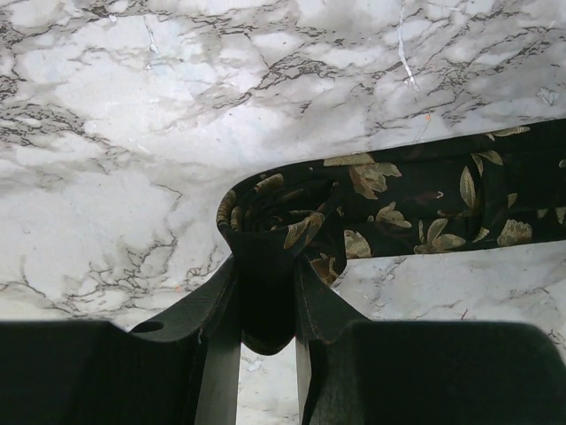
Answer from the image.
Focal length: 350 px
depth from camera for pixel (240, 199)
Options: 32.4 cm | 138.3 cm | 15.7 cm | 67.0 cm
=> 15.7 cm
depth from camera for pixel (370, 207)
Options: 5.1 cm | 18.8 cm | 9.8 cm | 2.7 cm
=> 18.8 cm
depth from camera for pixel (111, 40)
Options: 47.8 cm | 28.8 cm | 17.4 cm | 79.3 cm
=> 17.4 cm
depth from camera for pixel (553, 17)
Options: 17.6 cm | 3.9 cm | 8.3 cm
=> 17.6 cm
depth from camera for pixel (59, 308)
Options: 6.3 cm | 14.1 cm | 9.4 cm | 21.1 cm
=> 21.1 cm
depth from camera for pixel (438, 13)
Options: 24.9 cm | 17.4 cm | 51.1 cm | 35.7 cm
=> 17.4 cm
